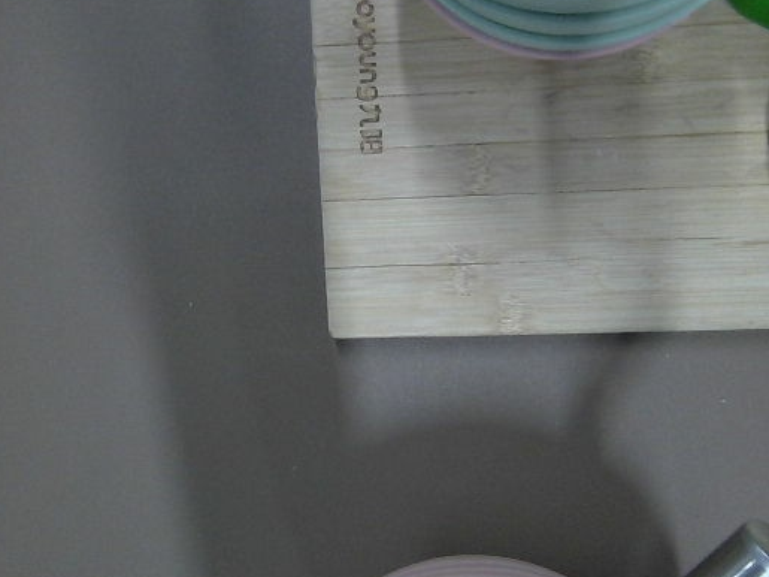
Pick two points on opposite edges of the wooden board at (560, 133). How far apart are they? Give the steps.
Real size ≈ 19.4 cm
Edges: (318, 133), (766, 133)
Apparent size = 766 - 318 = 448 px
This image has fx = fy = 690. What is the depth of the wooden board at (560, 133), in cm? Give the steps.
Distance from the camera = focal length · real size / apparent size = 690 · 19.4 / 448 = 29.9 cm
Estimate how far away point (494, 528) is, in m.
0.345
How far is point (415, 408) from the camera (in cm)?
33.9
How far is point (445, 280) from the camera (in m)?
0.315
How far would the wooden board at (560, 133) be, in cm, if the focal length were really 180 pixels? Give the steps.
Distance from the camera = focal length · real size / apparent size = 180 · 19.4 / 448 = 7.8 cm
